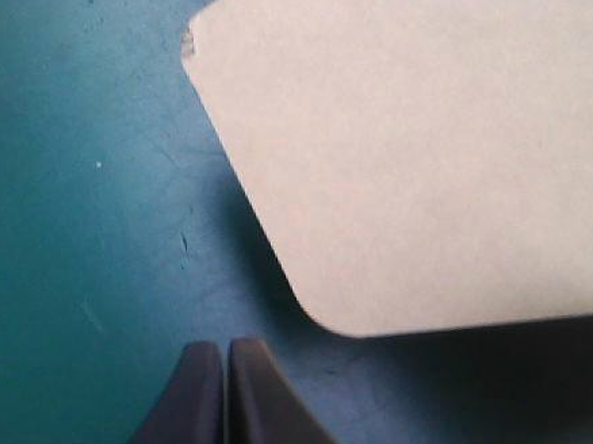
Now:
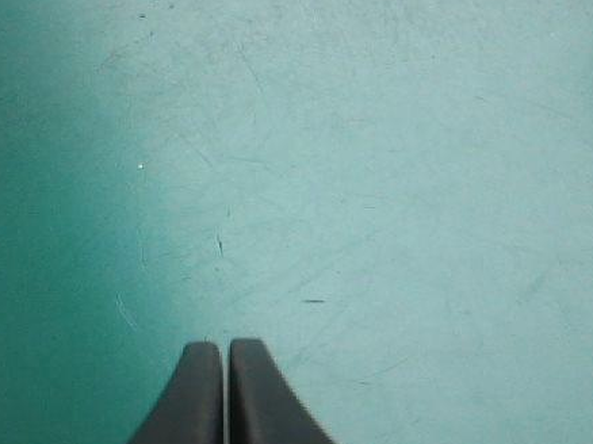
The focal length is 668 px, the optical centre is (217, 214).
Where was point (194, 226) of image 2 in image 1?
[157, 225]
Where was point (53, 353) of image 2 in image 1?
[22, 362]
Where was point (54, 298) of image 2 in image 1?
[20, 305]
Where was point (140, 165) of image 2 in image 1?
[98, 163]
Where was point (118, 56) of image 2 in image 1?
[68, 46]
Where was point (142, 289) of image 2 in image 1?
[108, 291]
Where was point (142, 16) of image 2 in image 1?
[91, 2]
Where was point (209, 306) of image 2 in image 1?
[176, 306]
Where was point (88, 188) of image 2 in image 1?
[47, 190]
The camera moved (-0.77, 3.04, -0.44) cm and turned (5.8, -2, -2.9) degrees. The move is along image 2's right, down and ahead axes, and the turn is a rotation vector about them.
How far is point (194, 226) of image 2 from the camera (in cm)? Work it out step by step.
Match in image 1: (157, 225)
Lens distortion: small
Without the rotation = (157, 225) rotated by (-5.8, 2, 2.9) degrees = (178, 290)
Shift in y = 290 - 226 = 64 px
Pixels from centre = 290 - 214 = 76 px
Depth = (focal length · move down - pixels from centre · move ahead) / shift = (668 · 3.04 - 76 · (-0.44)) / 64 = (2030.72 - (-33.44)) / 64 = 2064.16 / 64 = 32.3 cm
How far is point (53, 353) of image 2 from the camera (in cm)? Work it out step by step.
Match in image 1: (22, 362)
Lens distortion: small
Without the rotation = (22, 362) rotated by (-5.8, 2, 2.9) degrees = (33, 423)
Shift in y = 423 - 353 = 70 px
Pixels from centre = 423 - 214 = 209 px
Depth = (focal length · move down - pixels from centre · move ahead) / shift = (668 · 3.04 - 209 · (-0.44)) / 70 = (2030.72 - (-91.96)) / 70 = 2122.68 / 70 = 30.3 cm
